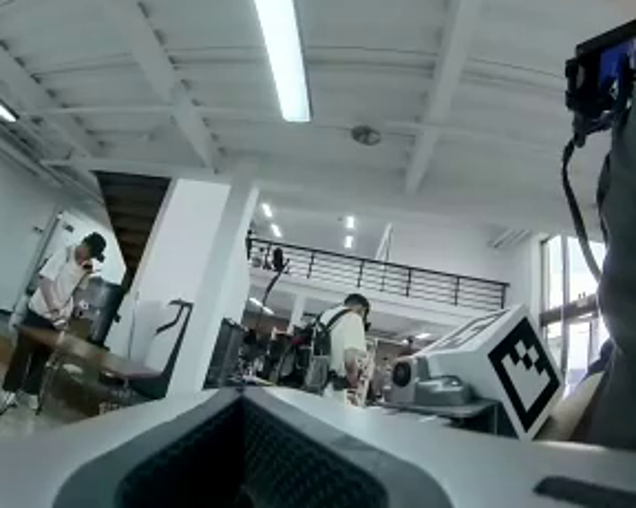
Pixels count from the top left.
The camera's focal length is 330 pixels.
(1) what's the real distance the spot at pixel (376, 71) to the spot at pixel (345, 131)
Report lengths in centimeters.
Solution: 70.1 cm.
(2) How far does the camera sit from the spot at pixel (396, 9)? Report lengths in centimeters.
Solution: 158.3 cm.
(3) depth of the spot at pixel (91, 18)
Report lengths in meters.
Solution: 1.710 m.
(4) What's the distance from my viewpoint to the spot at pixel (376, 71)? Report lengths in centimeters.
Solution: 204.7 cm.
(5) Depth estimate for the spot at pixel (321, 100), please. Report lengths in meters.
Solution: 2.383 m.
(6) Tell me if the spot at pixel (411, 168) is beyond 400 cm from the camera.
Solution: No.
